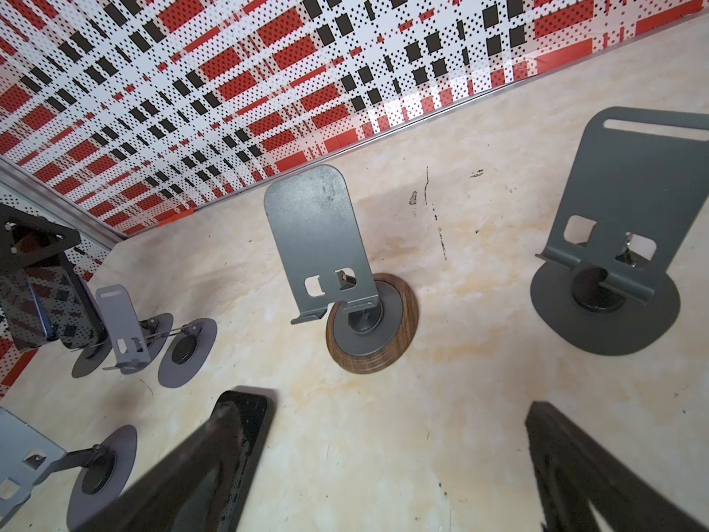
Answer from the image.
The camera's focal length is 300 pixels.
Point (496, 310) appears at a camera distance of 22.9 cm.
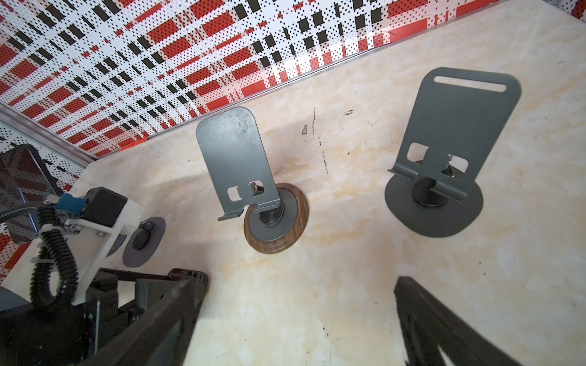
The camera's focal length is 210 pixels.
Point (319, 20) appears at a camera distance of 41.3 cm.
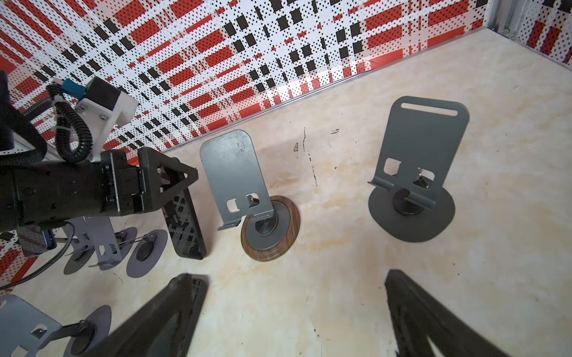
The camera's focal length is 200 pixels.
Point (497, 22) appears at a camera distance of 38.1 cm.
